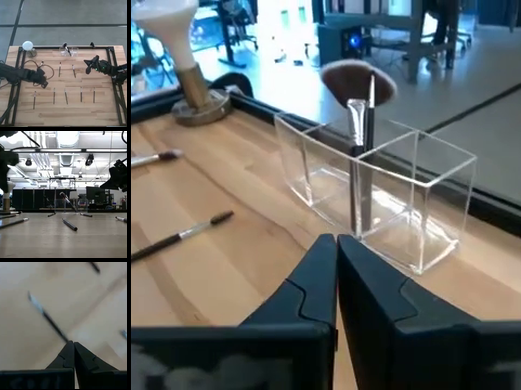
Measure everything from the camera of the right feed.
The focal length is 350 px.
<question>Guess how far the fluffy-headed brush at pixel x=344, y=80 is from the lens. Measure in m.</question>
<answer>0.311 m</answer>
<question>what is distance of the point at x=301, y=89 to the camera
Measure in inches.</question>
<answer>130.2 in</answer>
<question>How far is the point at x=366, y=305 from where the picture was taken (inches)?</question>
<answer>2.9 in</answer>
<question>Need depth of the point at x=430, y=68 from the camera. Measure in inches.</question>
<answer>138.7 in</answer>
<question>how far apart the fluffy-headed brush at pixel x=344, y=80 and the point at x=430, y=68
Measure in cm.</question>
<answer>355.8 cm</answer>
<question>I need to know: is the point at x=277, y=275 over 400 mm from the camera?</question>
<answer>No</answer>
